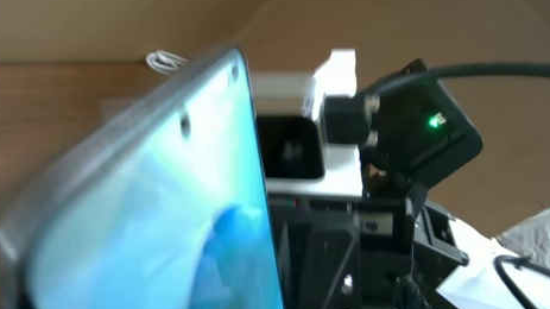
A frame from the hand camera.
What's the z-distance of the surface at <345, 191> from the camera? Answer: ~0.181 m
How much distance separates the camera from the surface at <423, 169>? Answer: ~0.224 m
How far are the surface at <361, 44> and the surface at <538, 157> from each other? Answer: ~0.451 m
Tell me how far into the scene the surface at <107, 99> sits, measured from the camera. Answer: ~0.715 m
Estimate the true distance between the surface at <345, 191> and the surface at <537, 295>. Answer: ~0.199 m
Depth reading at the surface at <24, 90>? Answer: ~0.605 m
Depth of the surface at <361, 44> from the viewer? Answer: ~0.859 m
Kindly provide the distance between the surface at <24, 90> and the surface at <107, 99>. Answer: ~0.133 m
